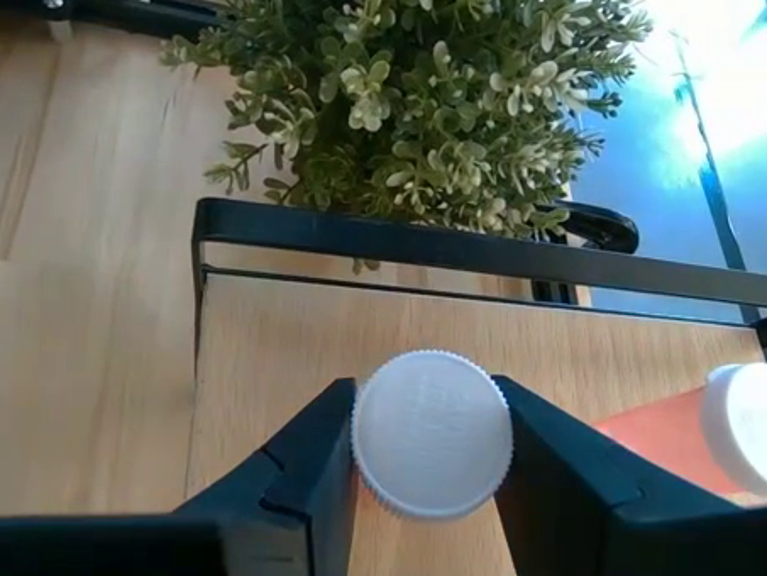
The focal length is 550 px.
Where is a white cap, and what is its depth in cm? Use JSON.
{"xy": [434, 443], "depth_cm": 8.4}
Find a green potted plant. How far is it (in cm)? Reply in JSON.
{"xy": [410, 99], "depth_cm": 18.2}
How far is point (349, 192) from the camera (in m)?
0.211
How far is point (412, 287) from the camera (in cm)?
17.0
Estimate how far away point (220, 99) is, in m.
0.355
